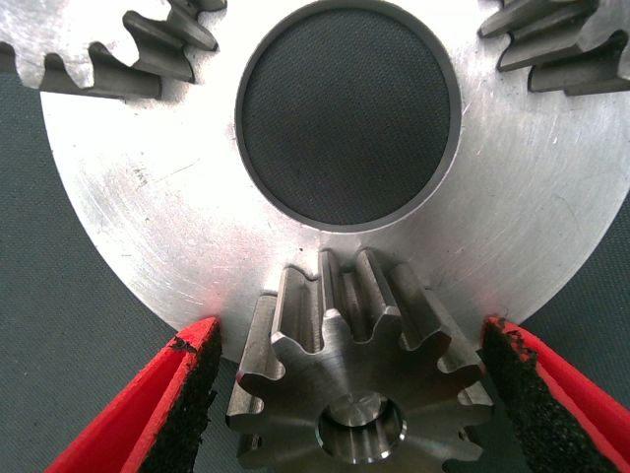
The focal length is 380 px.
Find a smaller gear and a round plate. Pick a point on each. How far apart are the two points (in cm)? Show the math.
Smaller gear: pixel (357, 378), depth ≈ 7.4 cm
Round plate: pixel (530, 191), depth ≈ 8.9 cm
Gap in the image plane ≈ 5.7 cm
Depth gap = 8.9 - 7.4 = 1.5 cm
Straight-line distance = sqrt(gap in the image plane^2 + depth gap^2) = sqrt(5.7^2 + 1.5^2) = 5.9 cm
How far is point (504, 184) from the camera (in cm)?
8.8
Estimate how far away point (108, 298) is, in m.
0.103
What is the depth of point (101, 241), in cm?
9.2
